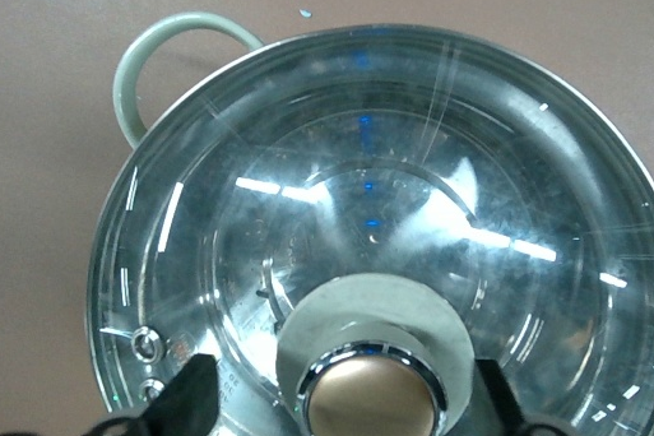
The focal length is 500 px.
> whats the distance to the lid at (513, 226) from the gripper fingers
(in centimetres) Just the number.
10.3
